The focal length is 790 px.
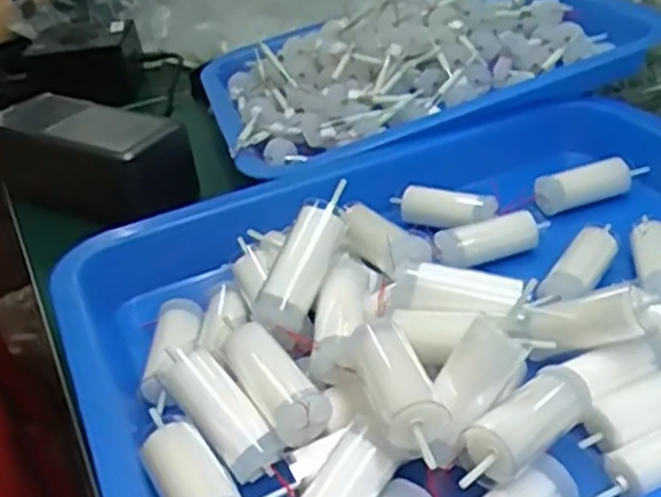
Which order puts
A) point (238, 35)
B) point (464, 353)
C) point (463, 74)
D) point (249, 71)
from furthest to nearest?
point (238, 35) > point (249, 71) > point (463, 74) > point (464, 353)

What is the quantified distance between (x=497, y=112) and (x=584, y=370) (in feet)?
0.67

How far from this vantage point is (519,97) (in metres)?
0.46

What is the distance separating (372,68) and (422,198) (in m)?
0.15

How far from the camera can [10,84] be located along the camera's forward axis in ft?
2.08

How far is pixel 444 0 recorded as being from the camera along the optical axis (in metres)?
0.56

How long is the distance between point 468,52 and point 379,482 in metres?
0.35

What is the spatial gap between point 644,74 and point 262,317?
364 millimetres

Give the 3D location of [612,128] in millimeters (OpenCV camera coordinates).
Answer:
(159, -68, 438)

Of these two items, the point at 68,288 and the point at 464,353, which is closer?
the point at 464,353

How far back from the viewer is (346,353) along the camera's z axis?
28.4 cm

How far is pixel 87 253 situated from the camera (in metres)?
0.38

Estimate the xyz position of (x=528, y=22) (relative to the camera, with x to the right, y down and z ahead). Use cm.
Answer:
(14.3, -16.3, 56.0)

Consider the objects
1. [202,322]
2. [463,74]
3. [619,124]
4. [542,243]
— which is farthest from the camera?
[463,74]

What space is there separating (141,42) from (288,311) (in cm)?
42.8

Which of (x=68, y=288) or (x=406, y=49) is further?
(x=406, y=49)

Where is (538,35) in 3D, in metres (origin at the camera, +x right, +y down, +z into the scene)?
(0.143, -0.146, 0.534)

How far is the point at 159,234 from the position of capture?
0.40 metres

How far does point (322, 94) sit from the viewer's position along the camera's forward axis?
50.3 centimetres

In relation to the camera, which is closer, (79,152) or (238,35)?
(79,152)

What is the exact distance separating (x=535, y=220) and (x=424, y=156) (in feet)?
0.28

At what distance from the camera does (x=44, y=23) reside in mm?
692

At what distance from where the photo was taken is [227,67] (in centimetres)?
59.7
